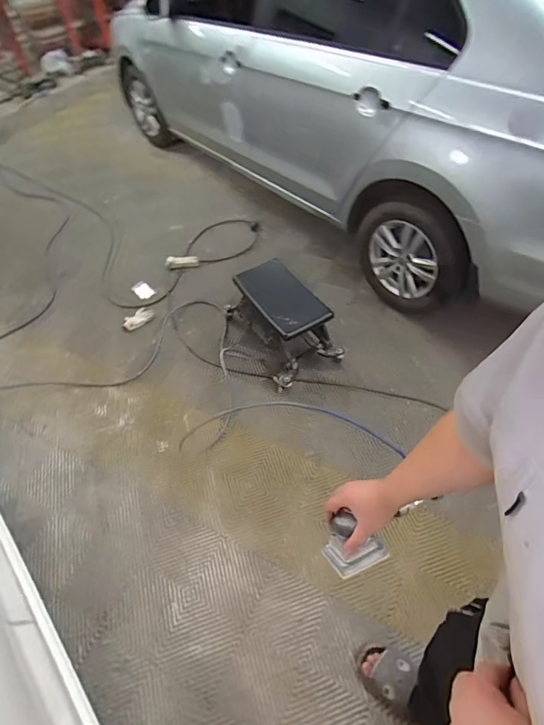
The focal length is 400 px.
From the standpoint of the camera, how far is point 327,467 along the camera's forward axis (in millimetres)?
1556

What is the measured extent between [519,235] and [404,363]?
713mm

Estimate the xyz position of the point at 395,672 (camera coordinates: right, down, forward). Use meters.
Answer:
(0.348, 0.872, 1.116)

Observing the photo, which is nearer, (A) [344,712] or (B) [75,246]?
(A) [344,712]

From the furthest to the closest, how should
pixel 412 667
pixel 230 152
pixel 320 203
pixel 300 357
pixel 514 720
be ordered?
pixel 230 152 > pixel 320 203 > pixel 300 357 > pixel 412 667 > pixel 514 720

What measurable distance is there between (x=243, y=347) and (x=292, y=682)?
1.327 metres

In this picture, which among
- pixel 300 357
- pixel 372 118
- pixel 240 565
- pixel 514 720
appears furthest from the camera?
pixel 300 357

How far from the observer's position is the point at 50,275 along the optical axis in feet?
7.353

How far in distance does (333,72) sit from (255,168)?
84.8cm

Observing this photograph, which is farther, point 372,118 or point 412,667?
point 372,118

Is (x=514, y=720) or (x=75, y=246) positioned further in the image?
(x=75, y=246)

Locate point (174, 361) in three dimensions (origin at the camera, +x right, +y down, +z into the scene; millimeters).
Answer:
(-482, -7, 1964)

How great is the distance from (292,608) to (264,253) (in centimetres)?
176.1

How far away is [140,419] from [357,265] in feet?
4.621

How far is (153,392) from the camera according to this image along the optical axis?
181.3cm

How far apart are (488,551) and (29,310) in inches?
89.37

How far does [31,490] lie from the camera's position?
1554 millimetres

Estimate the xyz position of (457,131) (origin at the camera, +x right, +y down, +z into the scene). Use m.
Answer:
(0.584, -0.731, 1.252)

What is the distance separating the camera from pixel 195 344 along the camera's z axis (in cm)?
204.2

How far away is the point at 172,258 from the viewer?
2.378 m

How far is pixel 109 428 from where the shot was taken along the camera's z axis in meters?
1.720

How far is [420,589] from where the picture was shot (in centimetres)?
129.6

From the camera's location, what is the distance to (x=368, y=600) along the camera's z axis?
1.288 meters
